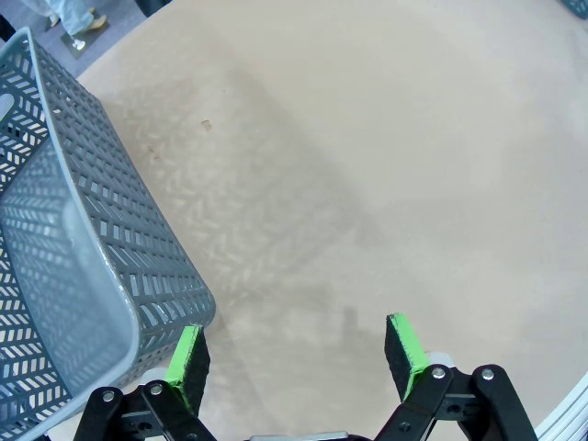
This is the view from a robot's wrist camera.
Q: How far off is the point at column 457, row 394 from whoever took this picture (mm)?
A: 87 mm.
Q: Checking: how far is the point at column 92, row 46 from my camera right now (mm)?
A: Looks like 1482 mm.
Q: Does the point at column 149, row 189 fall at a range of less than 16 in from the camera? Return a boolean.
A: true
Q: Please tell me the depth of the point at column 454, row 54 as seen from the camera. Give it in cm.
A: Roughly 26.2 cm.
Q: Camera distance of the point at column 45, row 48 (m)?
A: I'd say 1.578 m.
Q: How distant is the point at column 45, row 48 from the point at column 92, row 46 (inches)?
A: I get 22.1 in.
